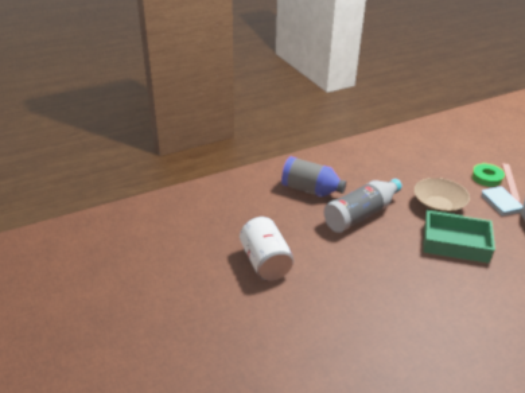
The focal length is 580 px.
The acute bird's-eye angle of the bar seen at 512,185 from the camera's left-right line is 81°.
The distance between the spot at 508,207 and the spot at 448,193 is 13cm.
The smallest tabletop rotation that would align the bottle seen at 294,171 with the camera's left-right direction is 26°.
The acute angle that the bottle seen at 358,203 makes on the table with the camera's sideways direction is 39°.
